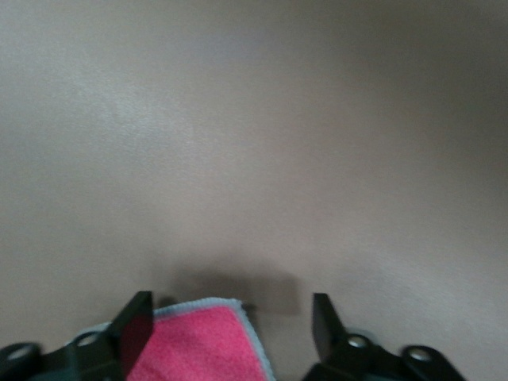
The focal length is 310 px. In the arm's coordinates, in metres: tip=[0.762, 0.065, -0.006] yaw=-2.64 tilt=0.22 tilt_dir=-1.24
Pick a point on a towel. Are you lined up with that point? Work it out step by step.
Towel: at (203, 340)
Going straight down, the gripper lands at: (235, 303)
Gap right in the picture ≈ -0.017 m
Gap up in the picture ≈ -0.016 m
Picture right, in the arm's axes = (cos(yaw), sin(yaw)) = (cos(-2.64), sin(-2.64)) = (-0.877, -0.481)
Picture up, in the arm's axes = (-sin(yaw), cos(yaw)) = (0.481, -0.877)
Move = gap right × picture right + gap up × picture up = -0.017 × (-0.877, -0.481) + (-0.016) × (0.481, -0.877) = (0.007, 0.022) m
Target = tip + move = (0.762, 0.065) + (0.007, 0.022) = (0.769, 0.087) m
Distance to move = √(0.007² + 0.022²) = 0.023 m
Lined up (within 0.02 m)? 0.023 ≥ 0.02, so no
